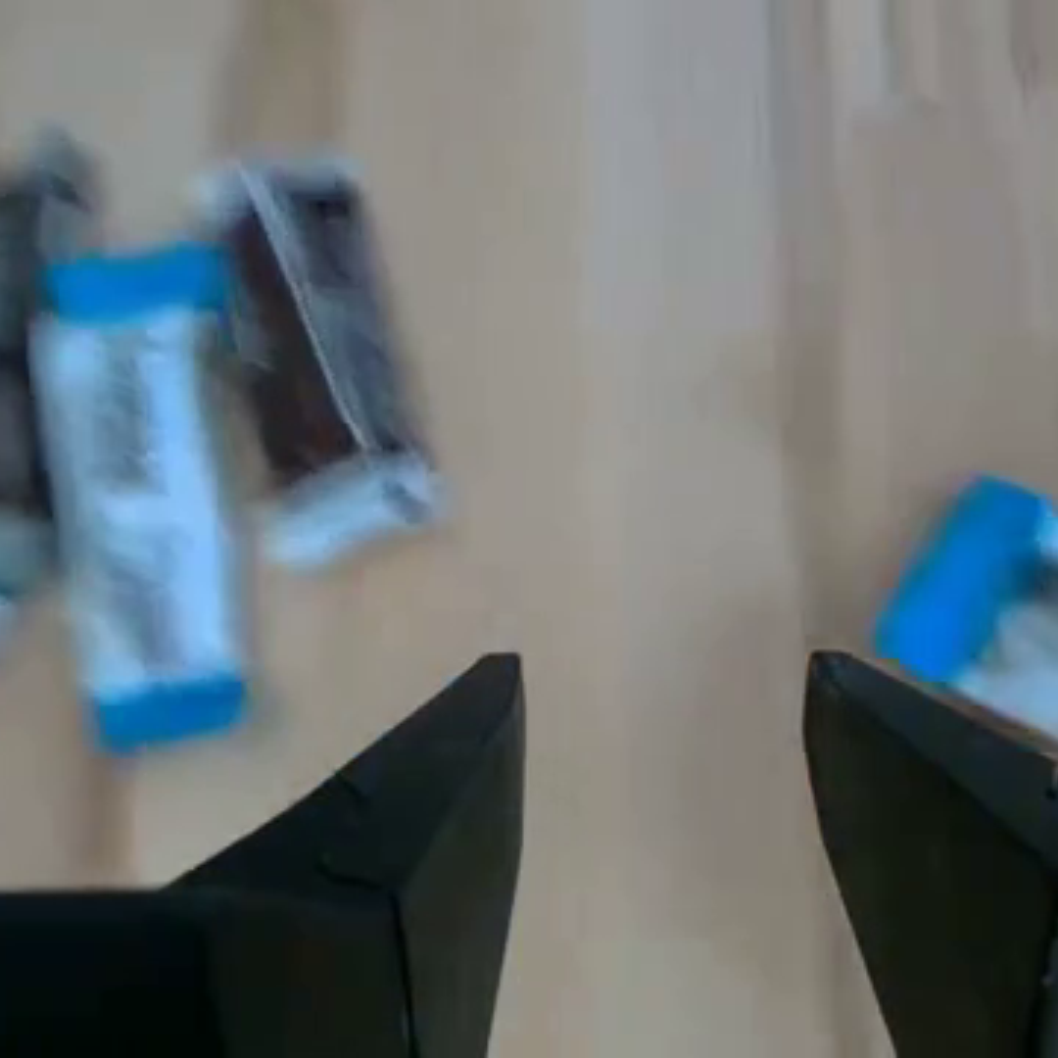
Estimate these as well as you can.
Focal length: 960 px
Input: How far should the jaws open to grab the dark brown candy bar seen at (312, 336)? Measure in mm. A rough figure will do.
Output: About 30 mm.
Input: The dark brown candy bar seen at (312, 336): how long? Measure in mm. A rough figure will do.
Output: About 76 mm.
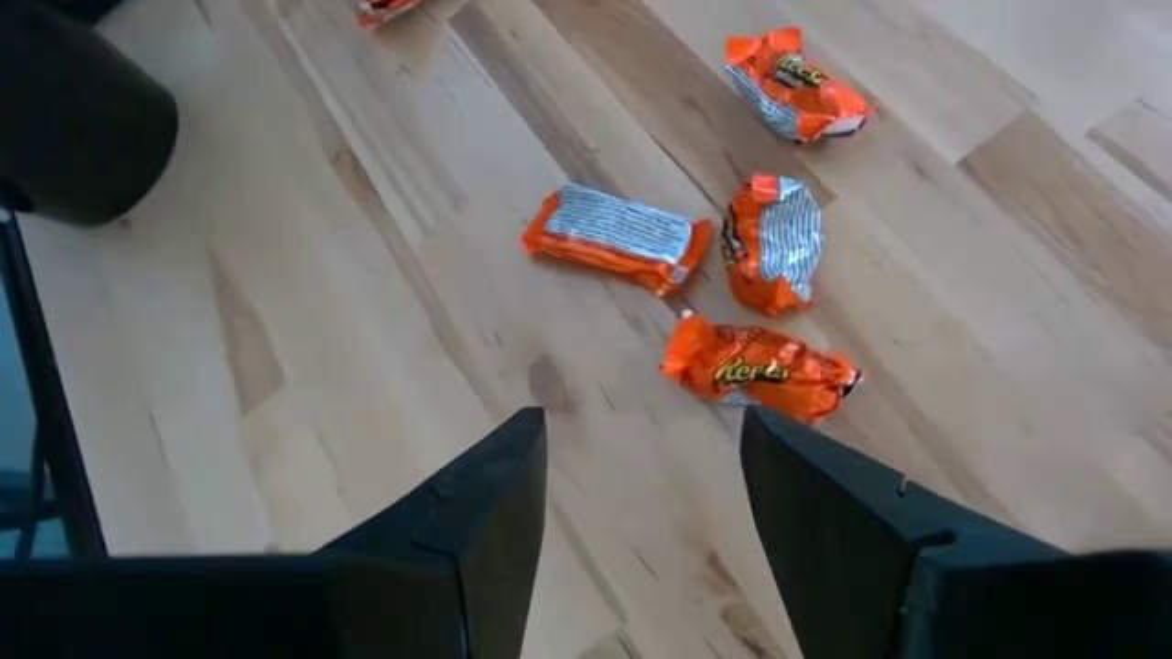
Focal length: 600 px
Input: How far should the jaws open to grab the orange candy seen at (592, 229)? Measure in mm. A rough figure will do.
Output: About 33 mm.
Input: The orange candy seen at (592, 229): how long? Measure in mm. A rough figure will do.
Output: About 80 mm.
